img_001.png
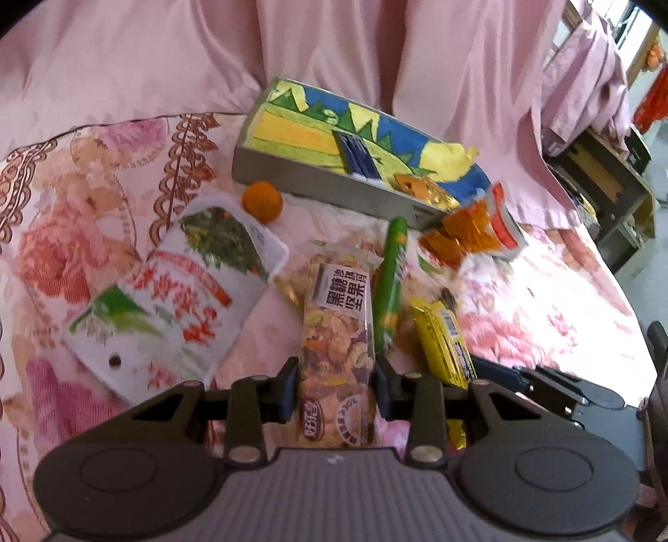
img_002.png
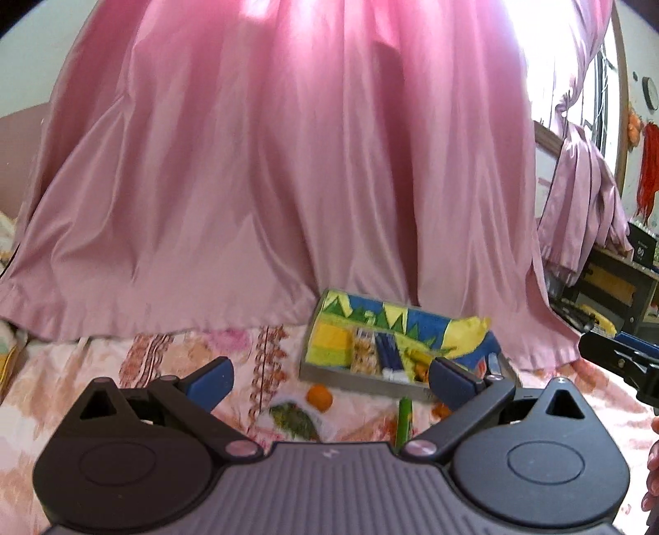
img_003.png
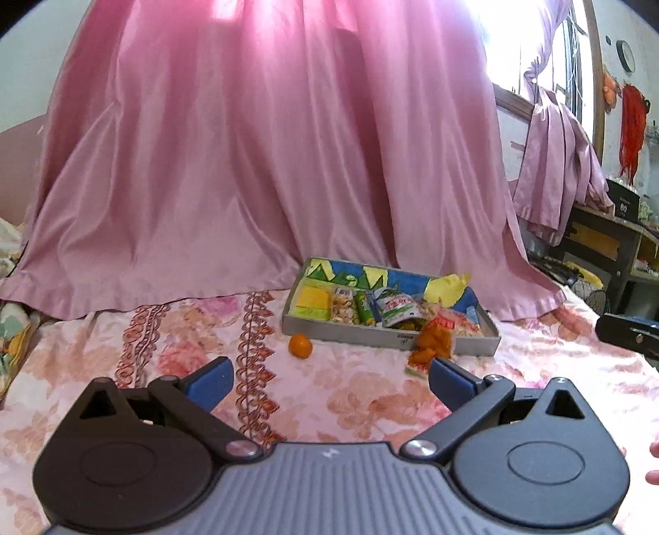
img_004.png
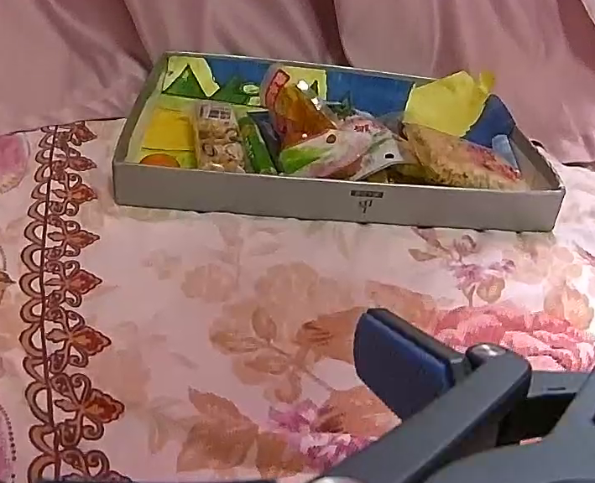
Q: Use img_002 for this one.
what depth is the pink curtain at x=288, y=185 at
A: about 20.2 inches
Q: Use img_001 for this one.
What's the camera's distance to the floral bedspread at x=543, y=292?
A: about 14.7 inches
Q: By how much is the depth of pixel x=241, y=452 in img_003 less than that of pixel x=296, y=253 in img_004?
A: 14.4 inches
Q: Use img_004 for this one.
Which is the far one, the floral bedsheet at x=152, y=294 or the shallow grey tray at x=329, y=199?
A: the shallow grey tray
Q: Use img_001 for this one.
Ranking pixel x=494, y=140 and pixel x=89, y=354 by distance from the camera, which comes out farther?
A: pixel x=494, y=140
